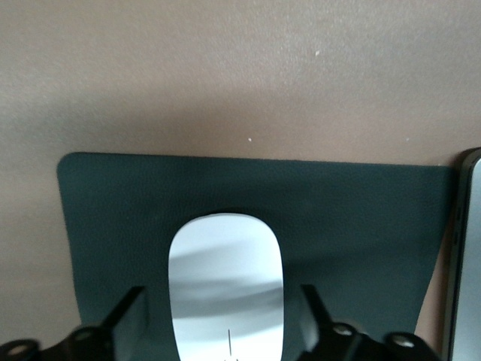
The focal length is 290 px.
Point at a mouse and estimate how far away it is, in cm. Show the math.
Pixel: (226, 280)
Opposite edges: (169, 286), (282, 286)
Apparent span = 282 − 169 = 113 px
Real span ≈ 5.7 cm
Depth = focal length × real span / apparent span = 290 × 5.7 / 113 = 14.6 cm
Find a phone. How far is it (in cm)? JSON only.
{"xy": [461, 345], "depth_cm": 18.2}
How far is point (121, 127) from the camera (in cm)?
14.1
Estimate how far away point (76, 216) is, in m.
0.153
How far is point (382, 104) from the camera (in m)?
0.143
